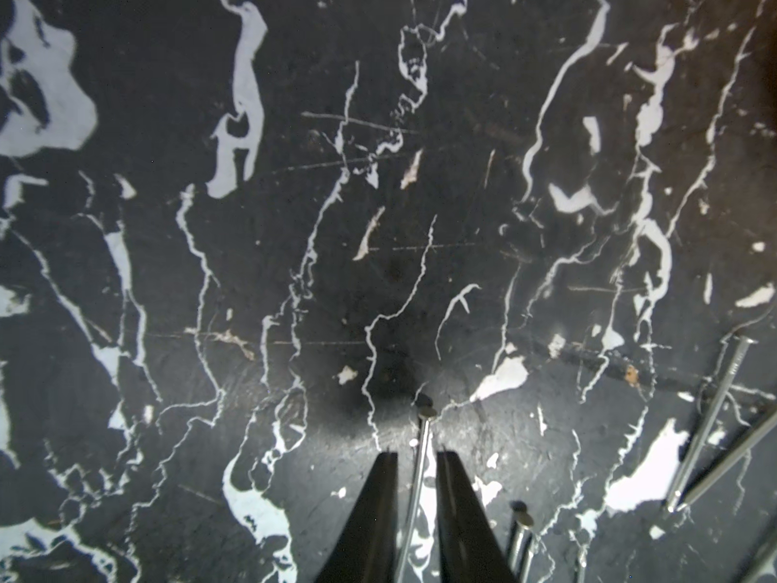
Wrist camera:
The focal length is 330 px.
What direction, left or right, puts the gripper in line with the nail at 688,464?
Right

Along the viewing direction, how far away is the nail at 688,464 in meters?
Roughly 0.127 m

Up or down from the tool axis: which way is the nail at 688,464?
Down

